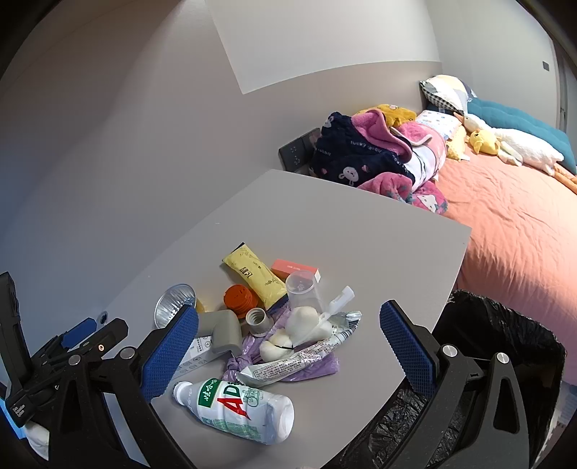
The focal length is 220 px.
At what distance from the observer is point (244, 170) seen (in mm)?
527

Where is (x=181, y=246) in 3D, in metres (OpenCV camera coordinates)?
(-0.237, 0.008, 0.444)

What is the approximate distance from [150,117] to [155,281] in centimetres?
33.2

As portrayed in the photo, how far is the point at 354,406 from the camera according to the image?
0.168 metres

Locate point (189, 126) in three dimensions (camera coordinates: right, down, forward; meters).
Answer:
(-0.211, -0.246, 0.387)

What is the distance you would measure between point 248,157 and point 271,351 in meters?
0.461

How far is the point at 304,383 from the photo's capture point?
20.0cm

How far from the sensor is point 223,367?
0.234m

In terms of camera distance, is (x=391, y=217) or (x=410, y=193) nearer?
(x=391, y=217)

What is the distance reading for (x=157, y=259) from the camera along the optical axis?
0.439m

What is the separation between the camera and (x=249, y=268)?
30.9cm

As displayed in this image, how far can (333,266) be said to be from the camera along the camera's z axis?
29.8 centimetres

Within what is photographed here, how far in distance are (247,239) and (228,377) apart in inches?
9.53

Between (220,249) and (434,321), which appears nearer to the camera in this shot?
(434,321)

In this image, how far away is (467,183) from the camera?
2.300 feet

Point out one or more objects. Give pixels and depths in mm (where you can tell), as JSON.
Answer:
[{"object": "yellow tube", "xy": [254, 276], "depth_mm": 294}, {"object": "clear plastic cup", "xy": [305, 292]}, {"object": "orange ribbed cap", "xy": [238, 298], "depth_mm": 267}, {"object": "small coral box", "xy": [294, 269]}, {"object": "black-lined trash bin", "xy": [505, 343]}, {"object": "orange-covered bed", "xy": [512, 220]}]

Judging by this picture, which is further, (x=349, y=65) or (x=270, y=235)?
(x=349, y=65)

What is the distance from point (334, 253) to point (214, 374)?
0.233 m
